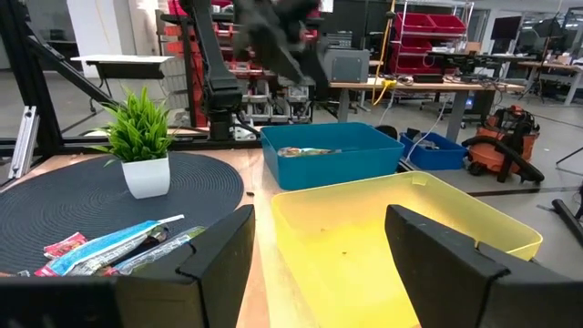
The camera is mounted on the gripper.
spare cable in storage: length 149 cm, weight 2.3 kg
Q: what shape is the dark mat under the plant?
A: Round
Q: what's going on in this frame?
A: A gripper's view over a workbench with plastic bins, some wrapped snack bars and a small potted plant, with a cluttered lab or workshop behind.
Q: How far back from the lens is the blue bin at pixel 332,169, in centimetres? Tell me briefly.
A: Measured from the camera, the blue bin at pixel 332,169 is 51.5cm away.
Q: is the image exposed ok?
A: It's mostly bright and clear, though the side of the yellow container is close to washed out.
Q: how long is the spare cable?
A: The spare cable is 149 cm long.
